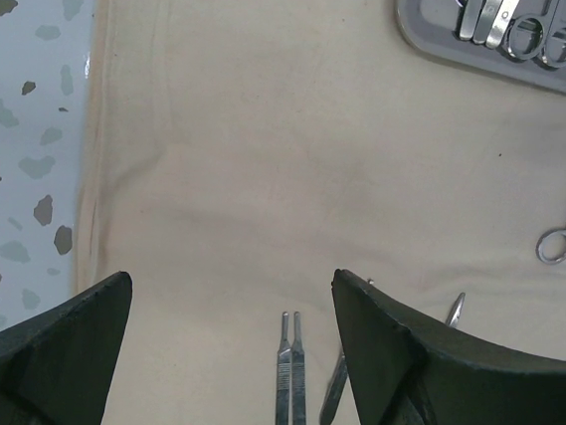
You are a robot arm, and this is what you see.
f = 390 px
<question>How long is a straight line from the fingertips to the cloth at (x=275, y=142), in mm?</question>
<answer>Approximately 134 millimetres.</answer>
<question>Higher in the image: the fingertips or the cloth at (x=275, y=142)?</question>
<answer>The cloth at (x=275, y=142) is higher in the image.</answer>
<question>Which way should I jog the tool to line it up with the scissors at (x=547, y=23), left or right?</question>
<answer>Right for the scissors at (x=547, y=23).</answer>
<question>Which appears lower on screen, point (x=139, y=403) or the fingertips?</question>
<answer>In the picture, point (x=139, y=403) appears lower than the fingertips.</answer>
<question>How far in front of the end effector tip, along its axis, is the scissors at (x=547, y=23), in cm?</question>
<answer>18.7 centimetres ahead.</answer>
